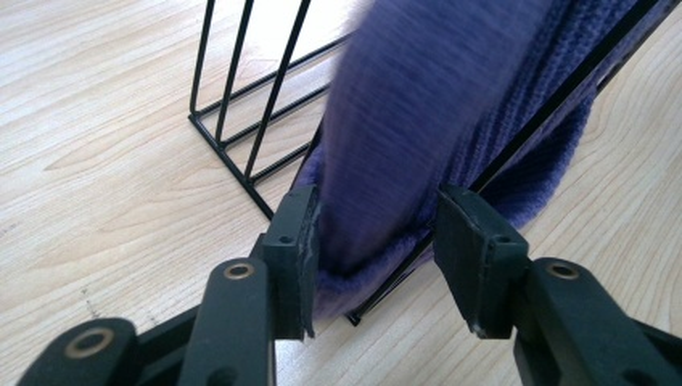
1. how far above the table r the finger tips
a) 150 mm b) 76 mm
b
